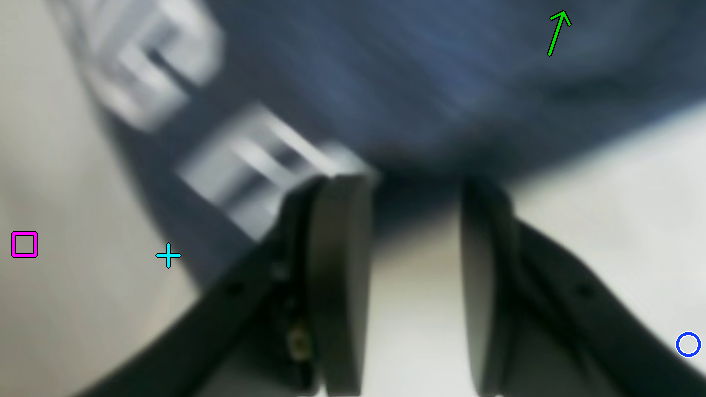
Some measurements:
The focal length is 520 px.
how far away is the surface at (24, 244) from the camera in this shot 0.190 m
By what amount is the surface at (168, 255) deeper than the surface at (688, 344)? 0.035 m
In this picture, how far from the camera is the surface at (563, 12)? 0.163 m
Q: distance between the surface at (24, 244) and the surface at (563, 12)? 0.195 m
